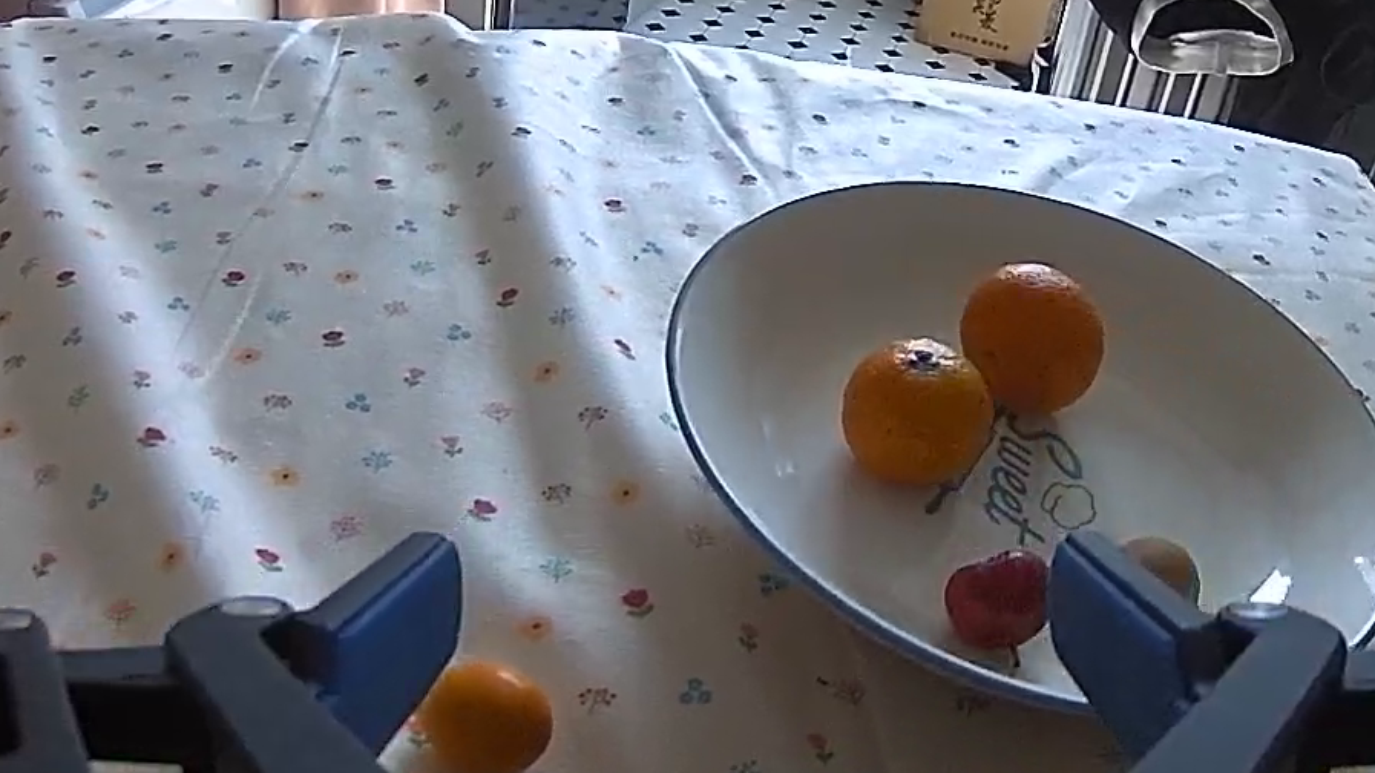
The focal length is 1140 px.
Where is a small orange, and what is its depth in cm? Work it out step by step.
Location: (1032, 325)
Edges: (994, 273), (1076, 401)
Size in pixels = sqrt((1076 - 994)^2 + (401 - 273)^2) = 152 px
Physical size ≈ 4.5 cm
Distance = focal length * physical size / size in pixels = 1140 * 4.5 / 152 = 33.8 cm
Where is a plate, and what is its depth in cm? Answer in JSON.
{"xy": [1219, 436], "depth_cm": 33.1}
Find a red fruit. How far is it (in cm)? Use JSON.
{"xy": [998, 595], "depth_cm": 25.0}
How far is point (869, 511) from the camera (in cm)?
29.1
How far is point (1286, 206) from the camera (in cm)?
50.6
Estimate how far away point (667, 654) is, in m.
0.250
